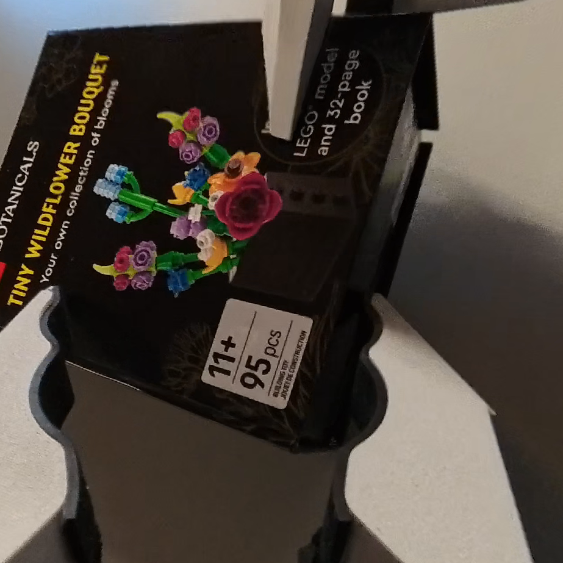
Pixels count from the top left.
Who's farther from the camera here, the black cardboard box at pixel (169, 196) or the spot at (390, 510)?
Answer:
The black cardboard box at pixel (169, 196).
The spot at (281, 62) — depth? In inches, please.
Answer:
About 5 in.
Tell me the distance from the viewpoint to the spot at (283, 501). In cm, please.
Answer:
It's about 16 cm away.
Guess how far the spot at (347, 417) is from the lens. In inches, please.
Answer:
6 in, roughly.
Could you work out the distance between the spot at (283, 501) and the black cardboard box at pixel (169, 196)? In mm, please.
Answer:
Somewhere around 104 mm.
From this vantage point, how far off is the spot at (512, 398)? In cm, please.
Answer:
Roughly 16 cm.
